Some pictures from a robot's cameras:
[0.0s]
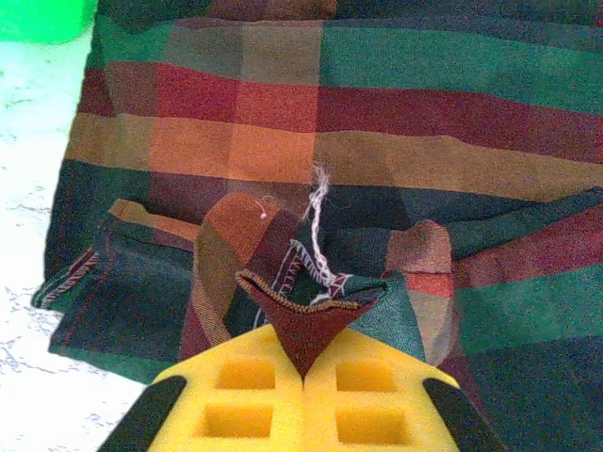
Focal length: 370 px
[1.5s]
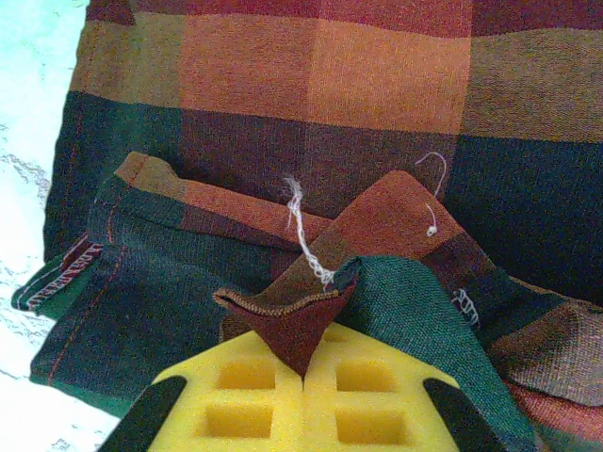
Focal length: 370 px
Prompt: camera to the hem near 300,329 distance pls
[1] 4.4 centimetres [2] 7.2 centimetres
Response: 2

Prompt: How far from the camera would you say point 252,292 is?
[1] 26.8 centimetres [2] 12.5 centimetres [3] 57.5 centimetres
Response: 2

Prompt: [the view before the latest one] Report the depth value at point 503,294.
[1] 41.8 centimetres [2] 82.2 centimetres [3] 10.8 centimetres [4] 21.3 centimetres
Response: 4

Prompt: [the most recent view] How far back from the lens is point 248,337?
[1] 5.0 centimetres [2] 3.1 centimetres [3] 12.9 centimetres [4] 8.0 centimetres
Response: 4

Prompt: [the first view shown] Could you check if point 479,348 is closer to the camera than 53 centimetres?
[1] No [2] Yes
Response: 2

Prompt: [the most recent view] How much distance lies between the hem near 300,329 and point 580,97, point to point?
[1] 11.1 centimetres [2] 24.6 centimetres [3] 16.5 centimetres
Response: 1

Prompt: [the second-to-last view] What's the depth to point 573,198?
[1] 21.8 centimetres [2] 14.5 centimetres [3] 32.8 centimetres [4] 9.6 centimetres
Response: 1

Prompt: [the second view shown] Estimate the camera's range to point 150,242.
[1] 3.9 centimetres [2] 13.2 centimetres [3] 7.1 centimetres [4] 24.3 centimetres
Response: 2

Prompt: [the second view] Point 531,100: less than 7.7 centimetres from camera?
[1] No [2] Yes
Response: 1

